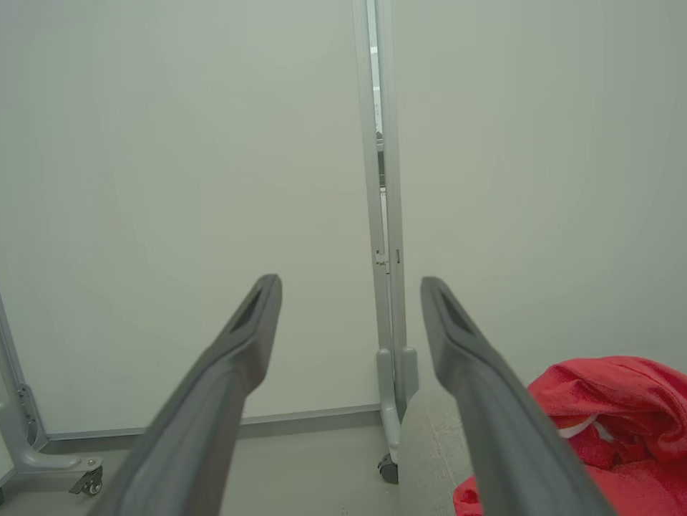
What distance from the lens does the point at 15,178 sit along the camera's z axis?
793 mm

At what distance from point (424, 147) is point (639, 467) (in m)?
0.71

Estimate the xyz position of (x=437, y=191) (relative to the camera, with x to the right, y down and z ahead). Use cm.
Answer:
(22.8, -16.0, 85.2)

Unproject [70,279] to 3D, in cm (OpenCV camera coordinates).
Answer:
(-68.3, 5.3, 84.5)

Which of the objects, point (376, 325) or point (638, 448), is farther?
point (376, 325)

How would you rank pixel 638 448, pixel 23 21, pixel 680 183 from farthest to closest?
1. pixel 680 183
2. pixel 23 21
3. pixel 638 448

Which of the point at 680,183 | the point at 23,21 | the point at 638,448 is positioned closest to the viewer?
the point at 638,448

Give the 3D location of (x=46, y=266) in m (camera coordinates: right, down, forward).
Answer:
(-0.740, 0.021, 0.835)

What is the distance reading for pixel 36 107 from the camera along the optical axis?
76.8cm

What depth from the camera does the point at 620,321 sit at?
2.997 feet

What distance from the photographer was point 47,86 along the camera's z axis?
76.1 centimetres

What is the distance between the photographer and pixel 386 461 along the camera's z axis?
0.78 metres

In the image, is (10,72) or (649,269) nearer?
(10,72)

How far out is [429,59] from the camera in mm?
803

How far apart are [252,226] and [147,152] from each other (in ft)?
0.97

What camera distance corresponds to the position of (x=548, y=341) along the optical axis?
0.92m

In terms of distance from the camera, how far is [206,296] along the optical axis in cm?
87.1

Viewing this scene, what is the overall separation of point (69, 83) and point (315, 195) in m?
0.62

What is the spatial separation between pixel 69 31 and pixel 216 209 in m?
0.51

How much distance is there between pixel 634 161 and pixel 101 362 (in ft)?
4.73

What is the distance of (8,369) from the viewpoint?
82.7cm

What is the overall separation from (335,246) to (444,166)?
1.072 ft
